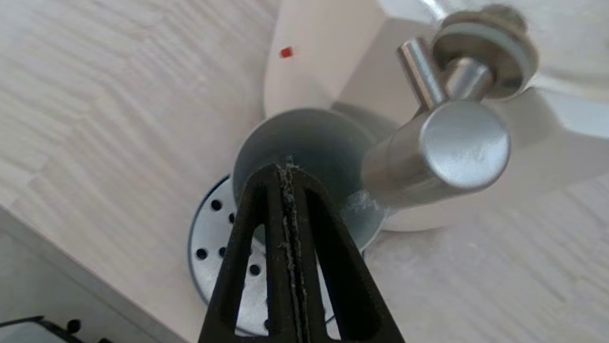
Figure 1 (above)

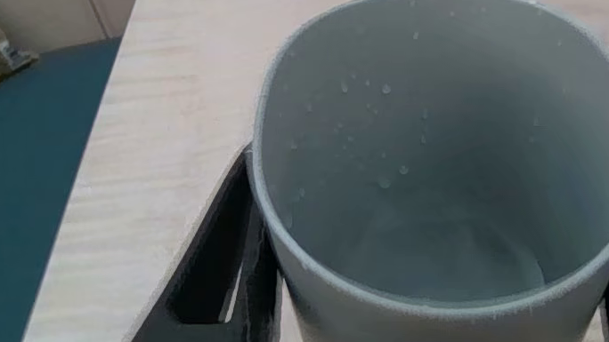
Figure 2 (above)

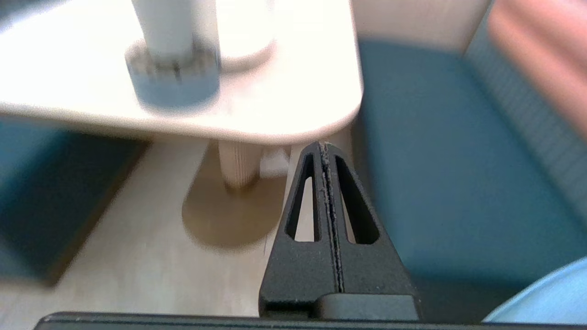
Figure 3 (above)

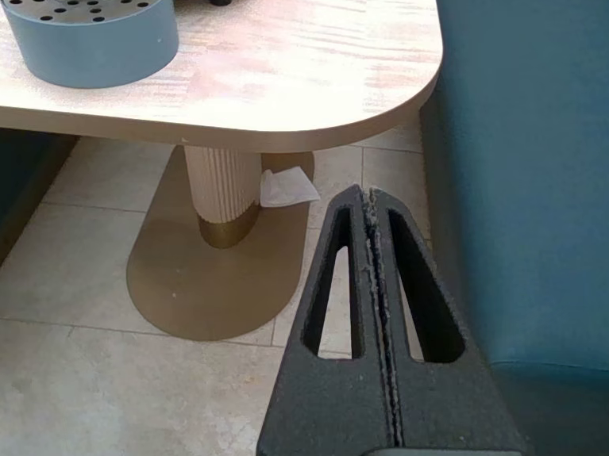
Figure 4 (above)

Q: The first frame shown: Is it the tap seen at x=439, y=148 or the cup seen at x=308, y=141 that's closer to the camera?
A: the tap
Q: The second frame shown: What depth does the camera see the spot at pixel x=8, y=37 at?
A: roughly 1.029 meters
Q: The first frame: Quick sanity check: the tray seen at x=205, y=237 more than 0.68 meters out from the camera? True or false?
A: false
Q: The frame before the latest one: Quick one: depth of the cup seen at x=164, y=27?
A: roughly 0.373 meters
